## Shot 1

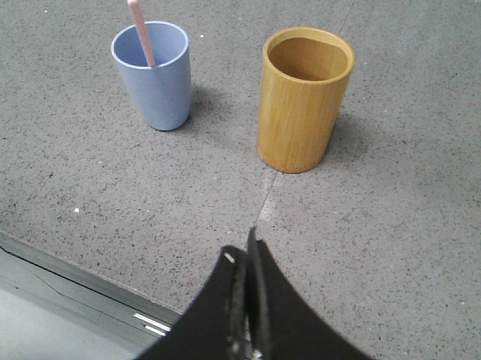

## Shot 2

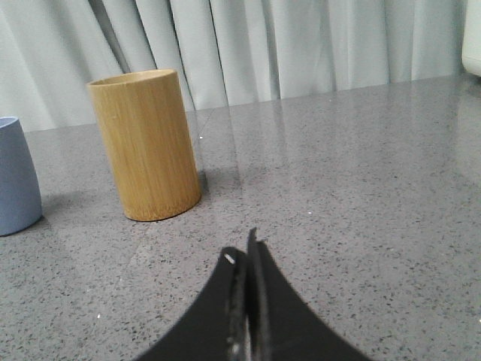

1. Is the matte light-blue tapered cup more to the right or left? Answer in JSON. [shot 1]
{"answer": "left"}
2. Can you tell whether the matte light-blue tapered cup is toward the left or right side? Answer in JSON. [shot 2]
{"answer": "left"}
